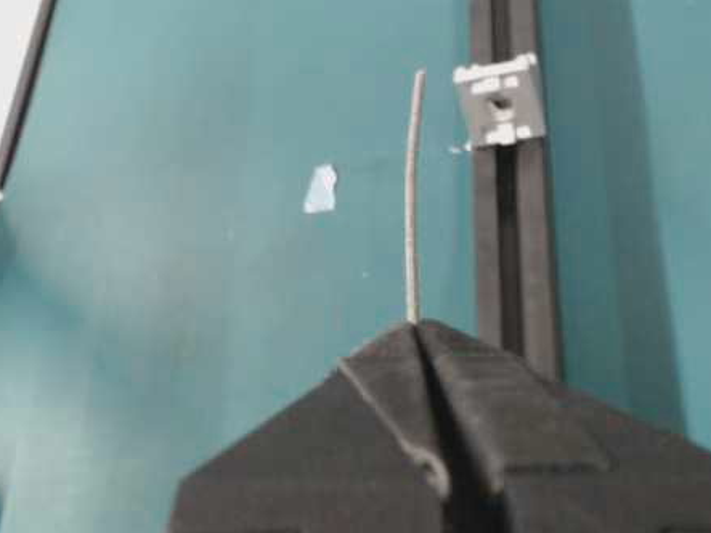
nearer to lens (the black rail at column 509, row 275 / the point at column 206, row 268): black rail at column 509, row 275
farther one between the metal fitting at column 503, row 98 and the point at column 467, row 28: point at column 467, row 28
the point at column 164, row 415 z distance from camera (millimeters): 317
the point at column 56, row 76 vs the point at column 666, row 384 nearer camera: point at column 666, row 384
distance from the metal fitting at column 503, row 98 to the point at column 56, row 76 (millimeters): 225
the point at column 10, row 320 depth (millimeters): 359
